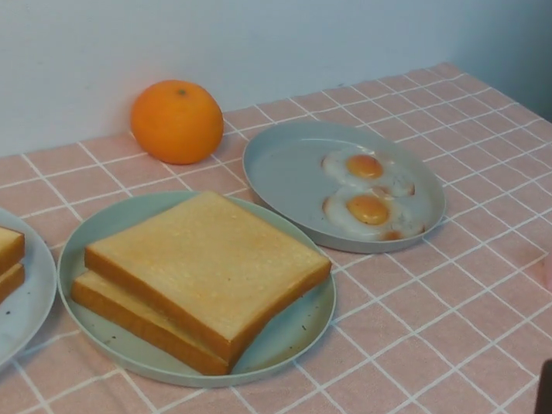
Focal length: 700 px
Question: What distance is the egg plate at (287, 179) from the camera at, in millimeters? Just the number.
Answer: 698

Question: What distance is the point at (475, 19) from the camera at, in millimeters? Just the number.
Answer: 949

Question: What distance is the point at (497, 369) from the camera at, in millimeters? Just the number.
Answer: 565

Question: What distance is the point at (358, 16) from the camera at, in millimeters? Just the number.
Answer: 804

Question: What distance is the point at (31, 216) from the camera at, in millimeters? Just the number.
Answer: 577

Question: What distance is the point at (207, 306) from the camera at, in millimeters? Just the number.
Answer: 467

